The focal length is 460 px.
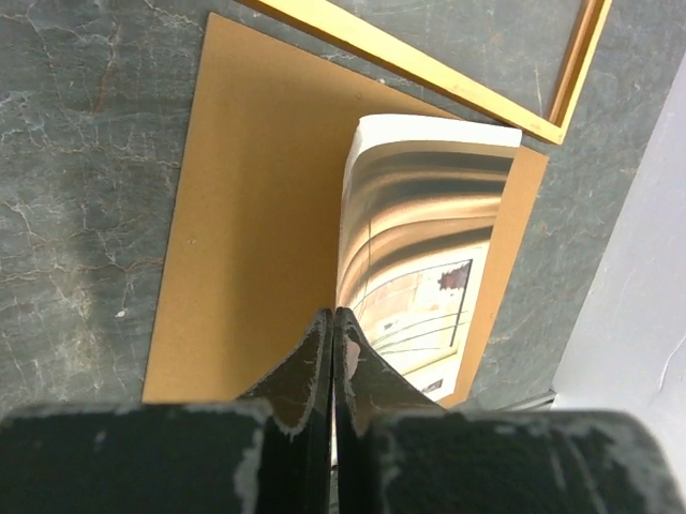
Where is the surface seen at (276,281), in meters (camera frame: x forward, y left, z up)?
(0.313, 0.045, -0.016)

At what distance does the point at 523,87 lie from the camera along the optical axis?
43.3 centimetres

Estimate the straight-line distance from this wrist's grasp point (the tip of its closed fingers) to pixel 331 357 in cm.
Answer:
4.8

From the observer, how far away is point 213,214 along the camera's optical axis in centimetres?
26.6

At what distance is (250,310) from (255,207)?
7.1 cm

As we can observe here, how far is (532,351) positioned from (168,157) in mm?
610

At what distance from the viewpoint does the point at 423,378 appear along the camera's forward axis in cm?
45.8

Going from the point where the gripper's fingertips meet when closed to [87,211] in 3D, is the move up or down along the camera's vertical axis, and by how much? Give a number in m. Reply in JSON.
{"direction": "up", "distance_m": 0.041}

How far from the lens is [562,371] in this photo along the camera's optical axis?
0.812 metres

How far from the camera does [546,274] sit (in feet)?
2.027

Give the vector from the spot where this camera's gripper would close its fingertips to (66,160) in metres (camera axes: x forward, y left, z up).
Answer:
(0.061, 0.123, 0.064)

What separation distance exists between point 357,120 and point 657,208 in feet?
2.094

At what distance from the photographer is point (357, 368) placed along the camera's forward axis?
0.301 ft

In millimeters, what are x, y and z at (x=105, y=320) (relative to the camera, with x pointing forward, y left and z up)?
(247, 128, -34)

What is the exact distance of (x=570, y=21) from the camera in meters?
0.448

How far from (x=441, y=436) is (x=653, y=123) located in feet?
2.743

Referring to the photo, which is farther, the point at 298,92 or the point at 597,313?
the point at 597,313

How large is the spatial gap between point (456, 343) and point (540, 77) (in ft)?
0.904

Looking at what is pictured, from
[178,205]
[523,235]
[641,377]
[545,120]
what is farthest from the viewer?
[641,377]

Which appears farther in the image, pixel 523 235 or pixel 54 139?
pixel 523 235

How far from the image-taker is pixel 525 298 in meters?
0.600

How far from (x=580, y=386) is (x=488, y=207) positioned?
0.522 m

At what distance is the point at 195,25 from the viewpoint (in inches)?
8.92

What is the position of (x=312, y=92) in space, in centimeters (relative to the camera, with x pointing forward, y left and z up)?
(28.1, 1.9, 10.0)

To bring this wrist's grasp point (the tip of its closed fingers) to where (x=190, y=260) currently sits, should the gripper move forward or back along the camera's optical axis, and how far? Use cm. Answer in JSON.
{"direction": "forward", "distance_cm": 11.7}

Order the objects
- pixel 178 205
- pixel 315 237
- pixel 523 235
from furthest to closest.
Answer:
pixel 523 235 → pixel 315 237 → pixel 178 205

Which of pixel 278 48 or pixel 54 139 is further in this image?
pixel 278 48
